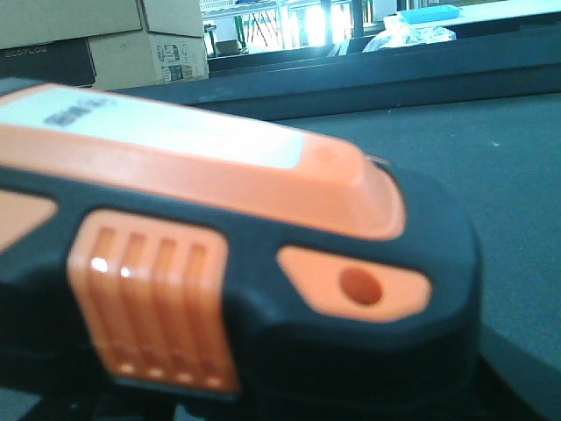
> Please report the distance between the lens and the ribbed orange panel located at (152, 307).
I'd say 6 cm.
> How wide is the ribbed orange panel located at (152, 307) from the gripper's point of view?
Roughly 2 cm.
